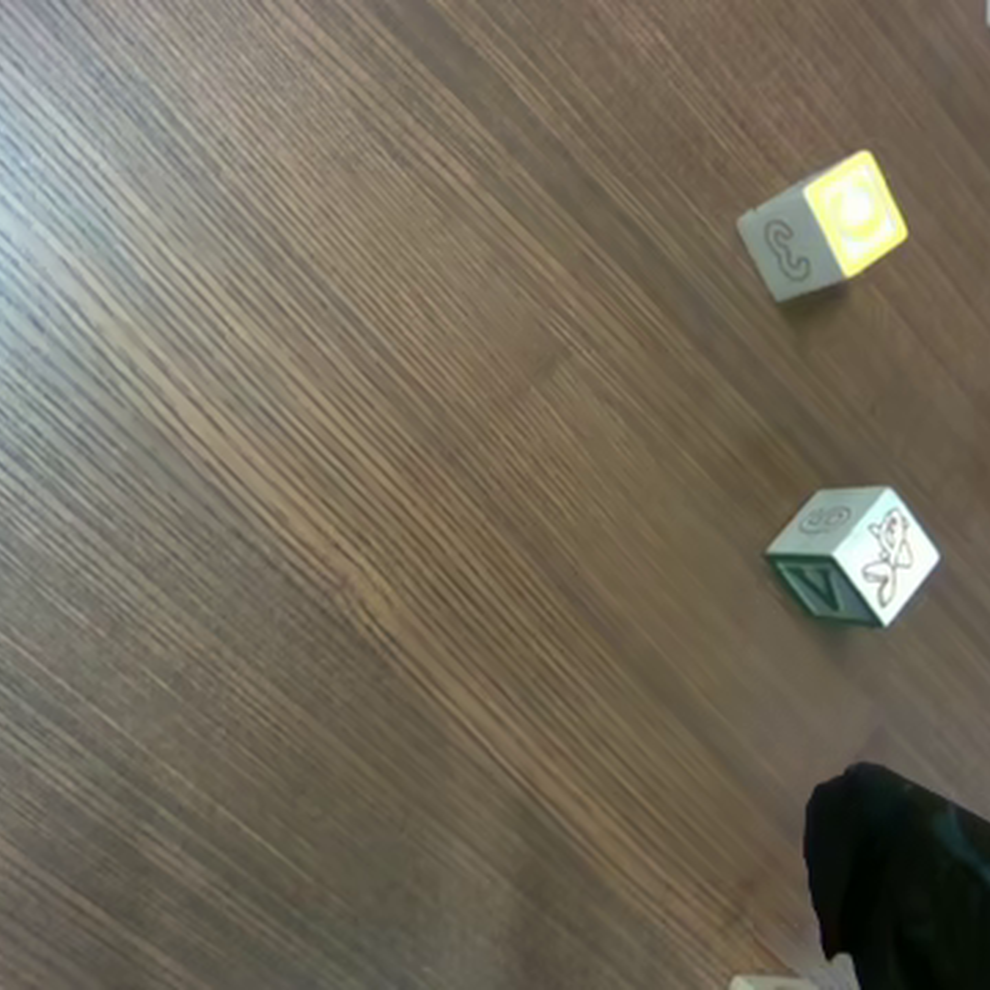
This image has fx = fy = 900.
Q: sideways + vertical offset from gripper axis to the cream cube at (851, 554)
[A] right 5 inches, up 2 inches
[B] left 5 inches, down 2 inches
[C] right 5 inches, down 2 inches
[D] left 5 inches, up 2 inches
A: [C] right 5 inches, down 2 inches
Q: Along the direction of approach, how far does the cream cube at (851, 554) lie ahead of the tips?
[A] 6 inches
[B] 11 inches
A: [A] 6 inches
